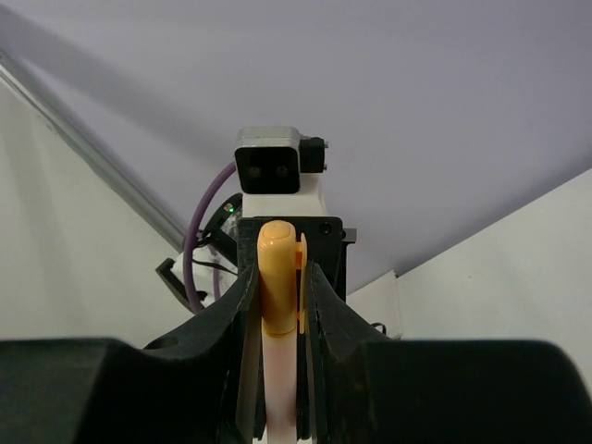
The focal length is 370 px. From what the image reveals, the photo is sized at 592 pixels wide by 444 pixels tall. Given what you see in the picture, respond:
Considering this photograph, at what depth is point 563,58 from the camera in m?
0.521

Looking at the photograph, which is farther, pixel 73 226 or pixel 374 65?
pixel 73 226

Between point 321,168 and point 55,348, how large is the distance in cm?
23.0

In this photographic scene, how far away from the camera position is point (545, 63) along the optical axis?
1.731 feet

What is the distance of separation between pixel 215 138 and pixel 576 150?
1.960 ft

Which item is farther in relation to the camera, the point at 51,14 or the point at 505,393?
the point at 51,14

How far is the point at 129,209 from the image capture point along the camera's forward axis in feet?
2.226

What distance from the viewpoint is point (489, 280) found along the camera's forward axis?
0.516 m

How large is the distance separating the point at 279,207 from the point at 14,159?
2.140ft

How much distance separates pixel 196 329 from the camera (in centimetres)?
8.2

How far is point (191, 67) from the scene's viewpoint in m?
0.599

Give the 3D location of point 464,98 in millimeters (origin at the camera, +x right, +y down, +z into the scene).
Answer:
(262, -198, 568)

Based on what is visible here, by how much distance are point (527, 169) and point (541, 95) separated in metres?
0.118

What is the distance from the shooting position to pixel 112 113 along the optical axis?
653mm

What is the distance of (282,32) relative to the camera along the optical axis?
0.558m

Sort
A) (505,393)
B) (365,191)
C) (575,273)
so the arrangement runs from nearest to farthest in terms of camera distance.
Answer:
(505,393) < (575,273) < (365,191)

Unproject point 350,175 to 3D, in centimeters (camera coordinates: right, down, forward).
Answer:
(9.4, -8.9, 66.1)

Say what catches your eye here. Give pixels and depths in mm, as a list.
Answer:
- cap [275, 268]: 133 mm
